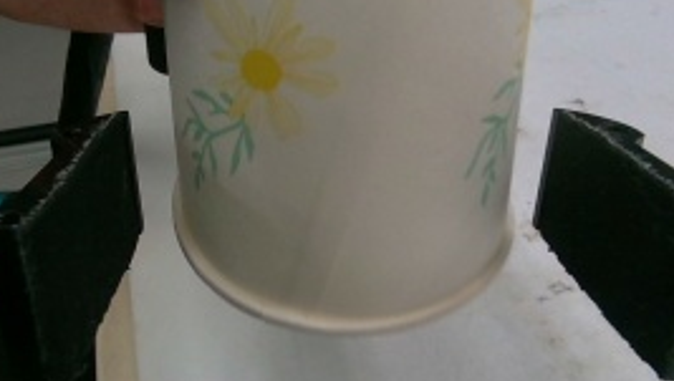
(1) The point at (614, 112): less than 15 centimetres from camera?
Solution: no
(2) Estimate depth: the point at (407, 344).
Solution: 20.4 centimetres
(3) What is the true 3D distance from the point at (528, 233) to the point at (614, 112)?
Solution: 12.0 centimetres
